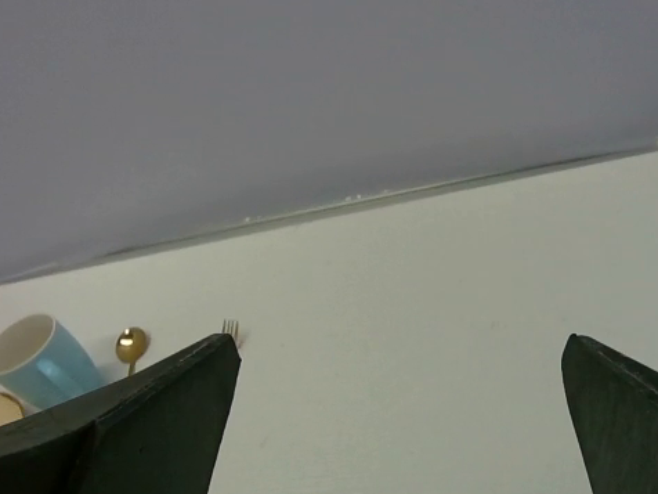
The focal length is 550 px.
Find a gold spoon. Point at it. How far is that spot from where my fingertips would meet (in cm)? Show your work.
Where the fingertips would meet: pixel (396, 345), depth: about 14.9 cm
Gold spoon: pixel (132, 343), depth: about 64.9 cm
Ahead = object depth - fingertip depth = 64.9 - 14.9 = 50.0 cm
Right of the fingertips: about -31.6 cm
Down from the fingertips: about 6.8 cm
Straight-line distance = sqrt(ahead^2 + right^2 + down^2) = sqrt(50.0^2 + (-31.6)^2 + 6.8^2) = 59.5 cm
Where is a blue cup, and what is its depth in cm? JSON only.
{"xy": [36, 360], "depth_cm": 54.1}
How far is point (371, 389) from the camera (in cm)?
53.2
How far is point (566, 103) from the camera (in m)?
0.682
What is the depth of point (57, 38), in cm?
61.7
